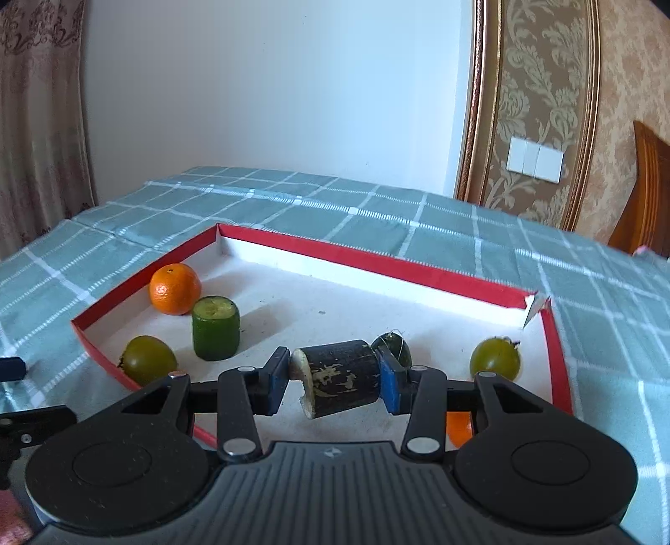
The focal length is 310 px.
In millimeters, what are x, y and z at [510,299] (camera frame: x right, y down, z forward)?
(149, 16, 230)

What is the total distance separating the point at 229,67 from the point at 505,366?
2.999 feet

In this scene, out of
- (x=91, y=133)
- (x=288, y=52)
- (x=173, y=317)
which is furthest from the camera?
(x=91, y=133)

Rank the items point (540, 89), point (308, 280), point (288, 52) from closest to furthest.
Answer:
point (308, 280) < point (540, 89) < point (288, 52)

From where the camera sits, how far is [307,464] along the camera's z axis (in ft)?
0.169

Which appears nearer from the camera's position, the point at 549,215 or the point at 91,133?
the point at 549,215

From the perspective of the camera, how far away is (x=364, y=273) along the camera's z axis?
269mm

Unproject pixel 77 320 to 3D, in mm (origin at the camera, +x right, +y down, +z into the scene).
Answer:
(-182, 29, 169)

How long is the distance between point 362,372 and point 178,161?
3.145 feet

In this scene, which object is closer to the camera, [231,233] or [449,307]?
[449,307]

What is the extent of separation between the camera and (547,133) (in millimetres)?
601

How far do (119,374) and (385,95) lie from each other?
80.6 centimetres

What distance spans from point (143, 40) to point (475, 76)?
97.5 centimetres

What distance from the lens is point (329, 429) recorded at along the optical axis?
0.527 ft

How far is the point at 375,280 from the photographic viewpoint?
267 mm

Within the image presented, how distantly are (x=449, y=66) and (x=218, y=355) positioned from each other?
0.831 metres

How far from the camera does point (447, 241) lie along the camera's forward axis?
38.1cm

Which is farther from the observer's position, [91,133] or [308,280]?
[91,133]

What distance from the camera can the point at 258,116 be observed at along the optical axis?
2.498ft

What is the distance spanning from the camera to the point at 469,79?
1.863 feet

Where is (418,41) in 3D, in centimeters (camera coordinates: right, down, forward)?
(22.2, -60.6, 60.7)

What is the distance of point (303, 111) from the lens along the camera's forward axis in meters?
0.744

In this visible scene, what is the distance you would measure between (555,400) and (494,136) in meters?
0.693
